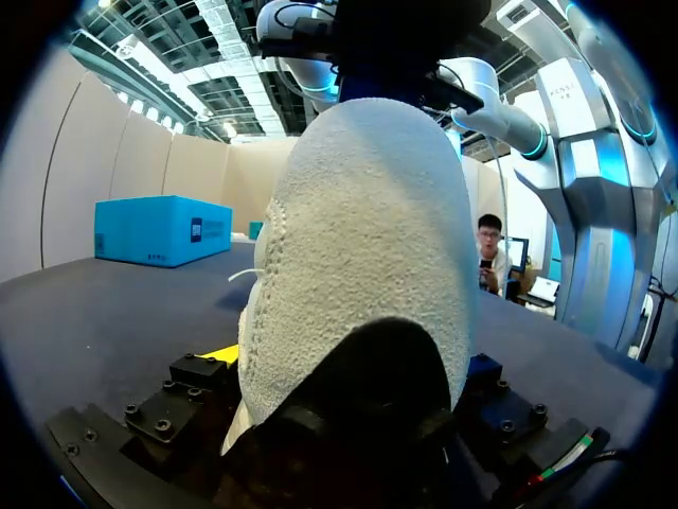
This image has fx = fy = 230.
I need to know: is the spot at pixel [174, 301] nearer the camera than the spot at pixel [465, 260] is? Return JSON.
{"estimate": false}
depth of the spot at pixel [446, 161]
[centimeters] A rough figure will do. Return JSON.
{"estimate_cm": 7}
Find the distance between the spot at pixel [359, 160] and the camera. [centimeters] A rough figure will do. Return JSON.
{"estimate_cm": 7}
